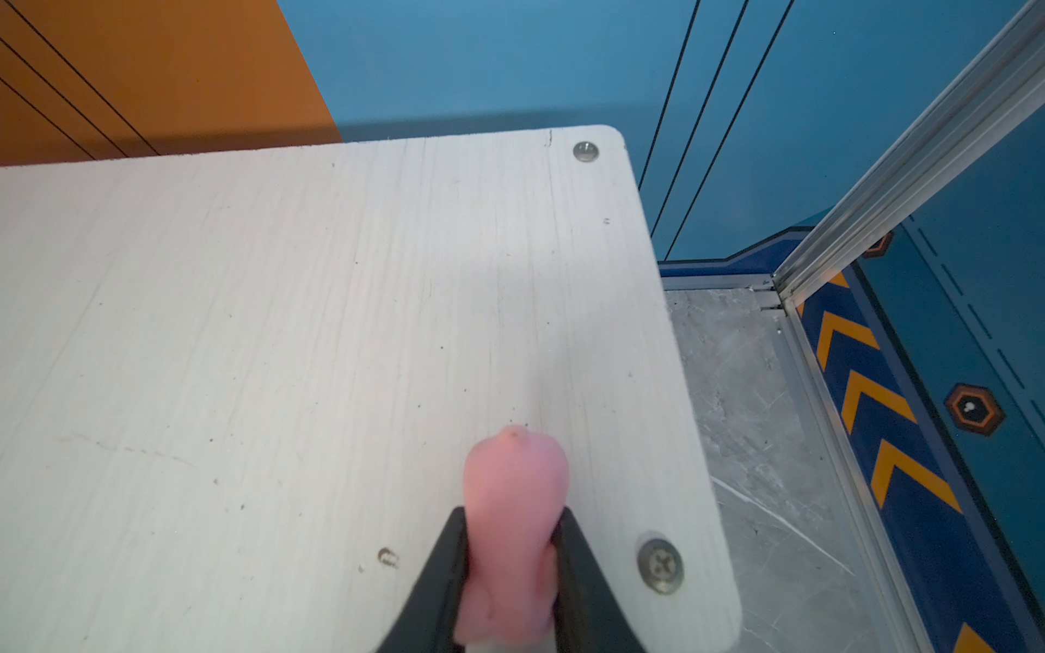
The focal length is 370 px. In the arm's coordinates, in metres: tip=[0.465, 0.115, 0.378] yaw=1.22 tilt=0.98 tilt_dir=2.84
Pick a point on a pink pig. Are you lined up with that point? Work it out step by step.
Pink pig: at (515, 480)
Spot straight below the gripper: (506, 525)
Gap right in the picture ≈ 0.003 m
Gap up in the picture ≈ 0.009 m
Picture right, in the arm's axes = (cos(yaw), sin(yaw)) = (cos(1.22), sin(1.22)) = (0.344, 0.939)
Picture up, in the arm's axes = (-sin(yaw), cos(yaw)) = (-0.939, 0.344)
Move = gap right · picture right + gap up · picture up = 0.003 · (0.344, 0.939) + 0.009 · (-0.939, 0.344) = (-0.007, 0.006) m
New position = tip + move = (0.465, 0.115) + (-0.007, 0.006) = (0.458, 0.121) m
Length of the move = √((-0.007)² + 0.006²) = 0.009 m
Lined up (within 0.02 m)? 0.009 < 0.02, so yes
